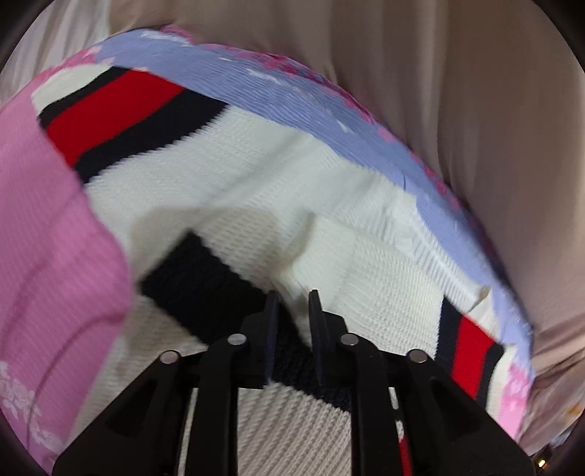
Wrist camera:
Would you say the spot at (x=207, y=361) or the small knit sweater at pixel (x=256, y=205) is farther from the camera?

The small knit sweater at pixel (x=256, y=205).

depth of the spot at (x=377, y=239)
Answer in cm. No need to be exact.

Approx. 18 cm.

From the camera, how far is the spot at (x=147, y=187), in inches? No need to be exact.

Approx. 5 in.

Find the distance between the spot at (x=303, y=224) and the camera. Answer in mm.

Approx. 163 mm.

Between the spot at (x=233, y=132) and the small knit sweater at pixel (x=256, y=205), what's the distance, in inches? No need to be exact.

Approx. 3 in.

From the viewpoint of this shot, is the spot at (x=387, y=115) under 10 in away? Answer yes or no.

No.

